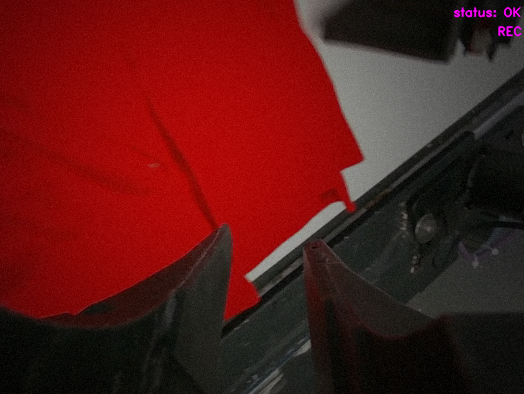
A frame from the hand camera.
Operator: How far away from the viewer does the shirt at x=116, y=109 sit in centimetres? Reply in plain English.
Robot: Looking through the camera, the shirt at x=116, y=109 is about 19.7 cm away.
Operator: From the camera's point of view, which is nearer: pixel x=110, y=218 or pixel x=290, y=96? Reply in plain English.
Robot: Weighing pixel x=110, y=218 against pixel x=290, y=96 for camera distance, the nearer is pixel x=110, y=218.
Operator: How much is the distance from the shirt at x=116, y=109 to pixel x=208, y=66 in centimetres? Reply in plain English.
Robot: The distance of the shirt at x=116, y=109 from pixel x=208, y=66 is about 5.6 cm.
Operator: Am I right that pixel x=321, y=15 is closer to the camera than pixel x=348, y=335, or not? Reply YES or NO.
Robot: NO
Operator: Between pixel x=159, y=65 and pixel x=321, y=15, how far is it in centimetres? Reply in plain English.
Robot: Pixel x=321, y=15 and pixel x=159, y=65 are 11.4 cm apart.
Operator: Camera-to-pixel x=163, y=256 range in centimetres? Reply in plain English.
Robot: The distance between the lens and pixel x=163, y=256 is 23.1 cm.
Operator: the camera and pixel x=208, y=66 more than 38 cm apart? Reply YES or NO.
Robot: NO
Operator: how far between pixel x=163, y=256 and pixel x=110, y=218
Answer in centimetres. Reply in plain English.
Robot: The distance separating pixel x=163, y=256 and pixel x=110, y=218 is roughly 4.0 cm.
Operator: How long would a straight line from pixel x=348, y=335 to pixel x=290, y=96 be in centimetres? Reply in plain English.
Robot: The straight-line distance between pixel x=348, y=335 and pixel x=290, y=96 is 19.8 cm.
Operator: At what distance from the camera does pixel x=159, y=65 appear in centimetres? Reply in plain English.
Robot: The camera sees pixel x=159, y=65 at a depth of 20.2 cm.
